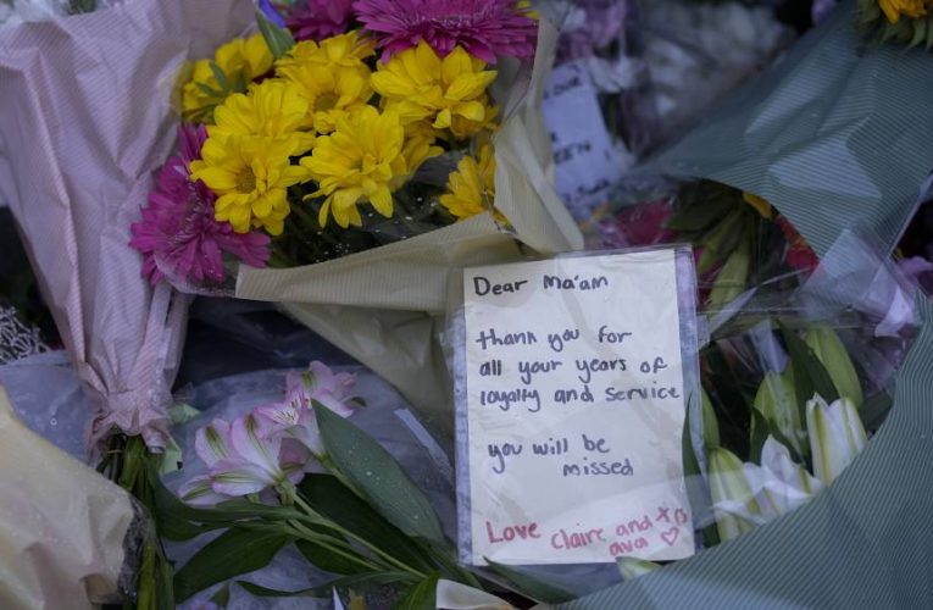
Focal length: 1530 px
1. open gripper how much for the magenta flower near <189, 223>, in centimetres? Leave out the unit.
7.8
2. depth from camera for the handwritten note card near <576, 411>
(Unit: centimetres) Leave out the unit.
72.0
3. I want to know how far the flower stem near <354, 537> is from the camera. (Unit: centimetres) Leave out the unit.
71.3
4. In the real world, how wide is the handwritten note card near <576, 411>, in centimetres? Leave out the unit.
10.2
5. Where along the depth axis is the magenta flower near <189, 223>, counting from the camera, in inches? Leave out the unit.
29.7
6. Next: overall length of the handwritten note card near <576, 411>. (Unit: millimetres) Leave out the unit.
143
